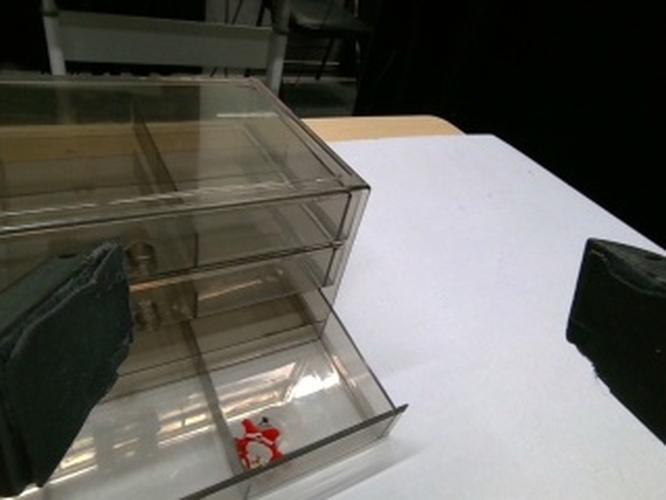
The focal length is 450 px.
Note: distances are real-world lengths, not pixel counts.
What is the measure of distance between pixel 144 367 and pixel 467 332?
200 mm

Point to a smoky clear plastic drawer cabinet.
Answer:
[88, 134]

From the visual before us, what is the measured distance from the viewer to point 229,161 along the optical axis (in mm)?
228

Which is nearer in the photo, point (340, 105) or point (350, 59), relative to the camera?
point (340, 105)

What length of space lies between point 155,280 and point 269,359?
0.293ft

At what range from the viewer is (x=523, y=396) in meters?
0.272

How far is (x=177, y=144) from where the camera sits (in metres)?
0.231

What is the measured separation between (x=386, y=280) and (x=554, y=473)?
15.1cm

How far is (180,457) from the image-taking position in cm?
19.8

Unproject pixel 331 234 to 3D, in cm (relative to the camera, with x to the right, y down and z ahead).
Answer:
(-0.1, -0.8, 22.4)

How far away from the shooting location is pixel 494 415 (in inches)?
10.09

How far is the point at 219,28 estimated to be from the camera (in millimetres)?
1456

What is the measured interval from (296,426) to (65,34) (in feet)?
4.911

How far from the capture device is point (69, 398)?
0.069m

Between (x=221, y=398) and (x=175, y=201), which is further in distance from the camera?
(x=221, y=398)

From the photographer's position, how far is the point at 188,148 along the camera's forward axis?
230mm

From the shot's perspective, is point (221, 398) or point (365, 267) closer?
point (221, 398)

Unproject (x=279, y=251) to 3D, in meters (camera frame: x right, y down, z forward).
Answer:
(-0.025, 0.001, 0.214)
